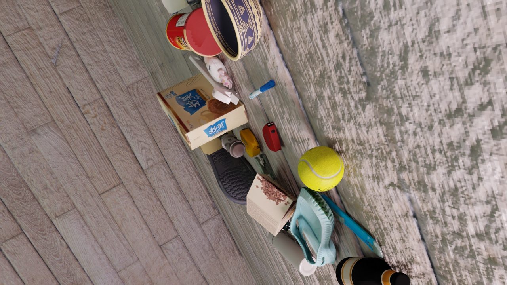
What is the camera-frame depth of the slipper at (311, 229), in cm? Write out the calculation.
Edge pixels: (307, 187), (312, 265)
True size across the line of sight ~ 15.4 cm
Size in pixels = sqrt((312 - 307)**2 + (265 - 187)**2) = 78 px
Focal length ~ 360 px
Depth = focal length * true size / size in pixels = 360 * 15.4 / 78 = 71.1 cm
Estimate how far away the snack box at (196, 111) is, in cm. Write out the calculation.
Edge pixels: (178, 132), (240, 101)
True size across the line of sight ~ 17.1 cm
Size in pixels = sqrt((240 - 178)**2 + (132 - 101)**2) = 69 px
Depth = focal length * true size / size in pixels = 360 * 17.1 / 69 = 89.2 cm
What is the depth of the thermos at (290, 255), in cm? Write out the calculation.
Edge pixels: (270, 233), (311, 274)
True size across the line of sight ~ 16.6 cm
Size in pixels = sqrt((311 - 270)**2 + (274 - 233)**2) = 58 px
Depth = focal length * true size / size in pixels = 360 * 16.6 / 58 = 103.0 cm
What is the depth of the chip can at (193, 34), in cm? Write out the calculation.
Edge pixels: (183, 13), (203, 56)
True size across the line of sight ~ 9.6 cm
Size in pixels = sqrt((203 - 183)**2 + (56 - 13)**2) = 47 px
Depth = focal length * true size / size in pixels = 360 * 9.6 / 47 = 73.5 cm
